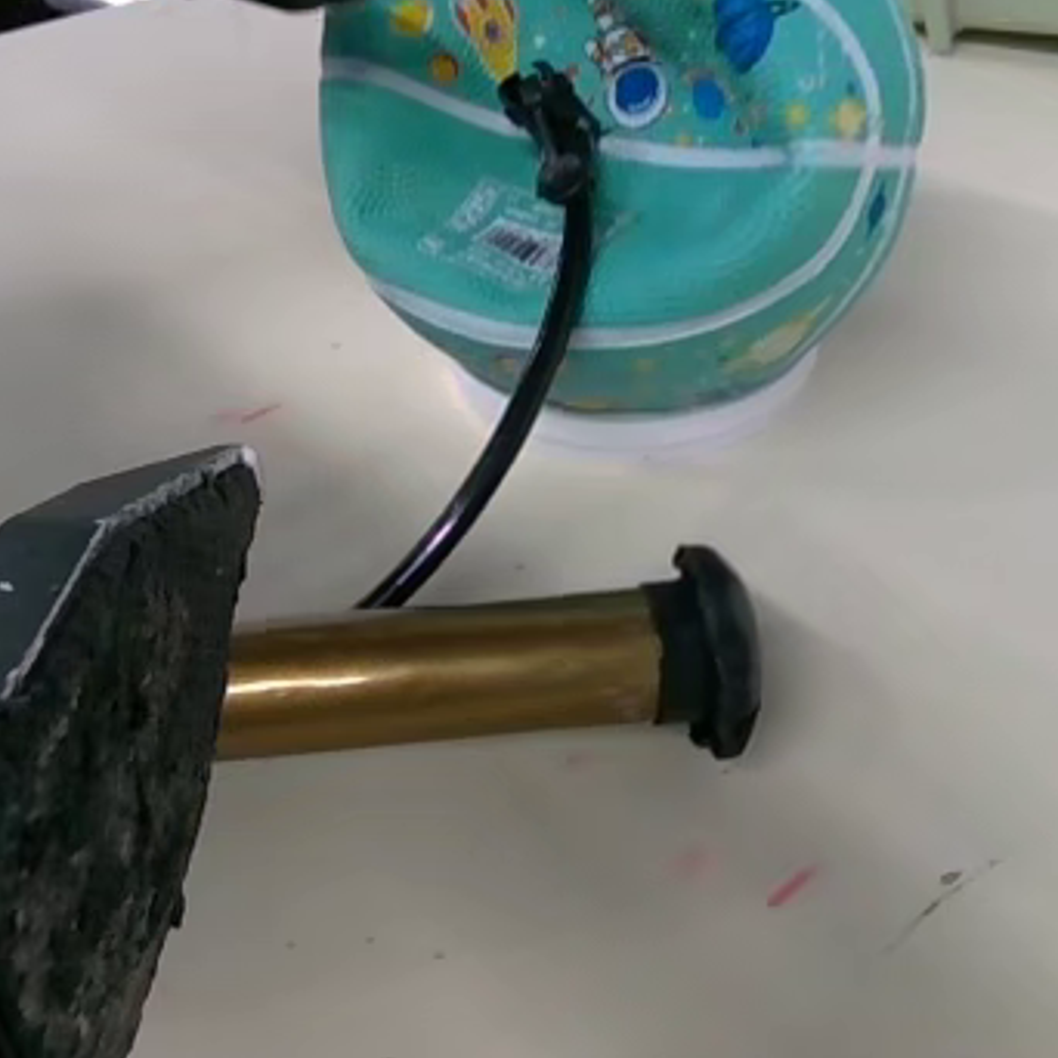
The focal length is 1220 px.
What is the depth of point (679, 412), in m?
0.34
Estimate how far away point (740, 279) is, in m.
0.29
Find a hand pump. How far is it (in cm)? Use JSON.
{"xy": [443, 669], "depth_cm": 25.3}
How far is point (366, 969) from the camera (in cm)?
23.3
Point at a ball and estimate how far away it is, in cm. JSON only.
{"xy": [626, 137], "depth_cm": 30.1}
